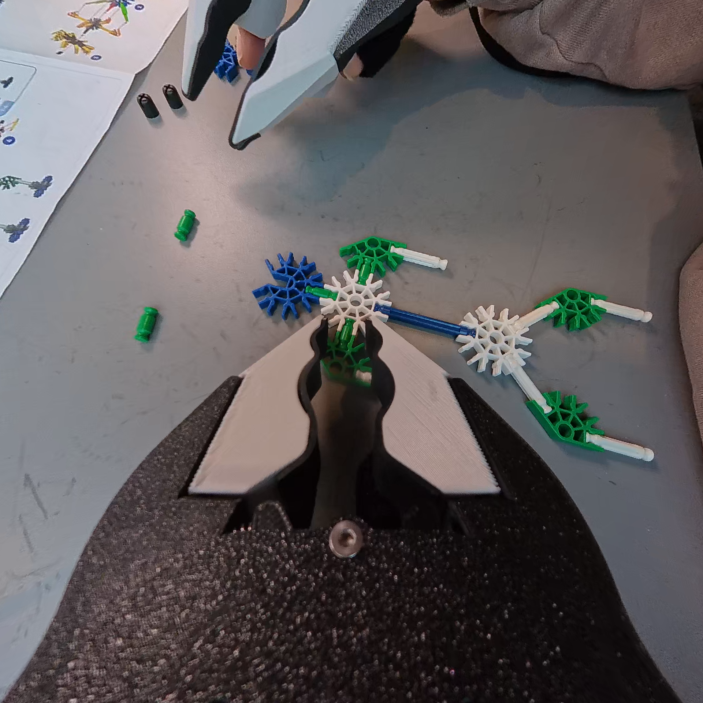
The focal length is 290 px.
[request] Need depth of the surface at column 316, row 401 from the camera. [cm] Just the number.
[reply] 14.7
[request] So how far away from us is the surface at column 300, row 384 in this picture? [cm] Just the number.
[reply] 9.3
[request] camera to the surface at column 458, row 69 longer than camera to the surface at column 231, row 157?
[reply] Yes
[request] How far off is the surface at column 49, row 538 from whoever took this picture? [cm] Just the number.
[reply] 12.4
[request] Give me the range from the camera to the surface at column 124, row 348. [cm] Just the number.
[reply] 14.9
